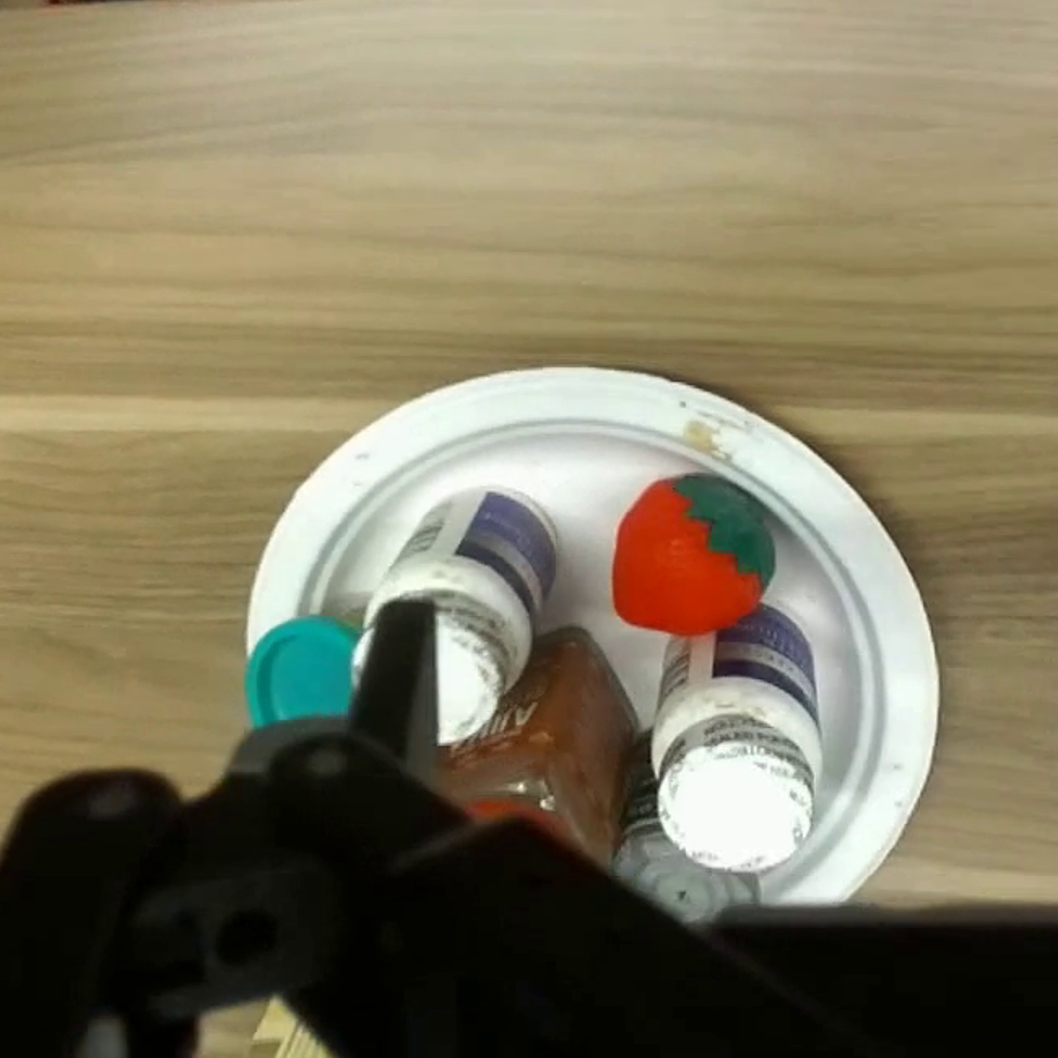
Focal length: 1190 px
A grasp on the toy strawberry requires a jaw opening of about 4.7 centimeters.
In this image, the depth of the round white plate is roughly 37.6 centimeters.
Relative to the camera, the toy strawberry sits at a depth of 33.9 centimeters.
